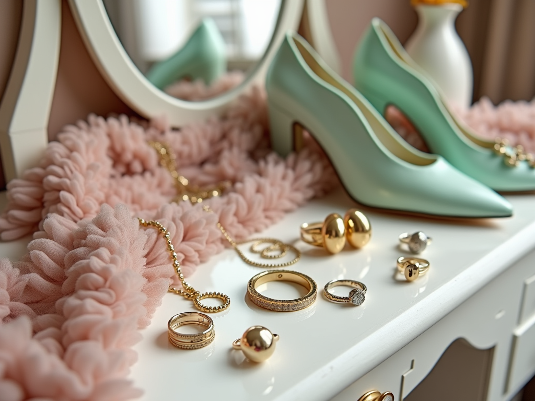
Input: Whats the length of the gold ring with pave stones at (282, 303)
Give it in centimeters. Leave out the unit.
Output: 4.1
Input: The gold ball charm at (257, 343) less wide than 3.7 cm? (yes/no)
Output: Yes
Input: nearer the camera? the gold ring with pave stones at (282, 303) or the mint green high heel shoe at (364, 142)
Output: gold ring with pave stones
Input: Which is closer: the gold ball charm at (257, 343), the white ceramic vase at (443, 52)?
Output: gold ball charm
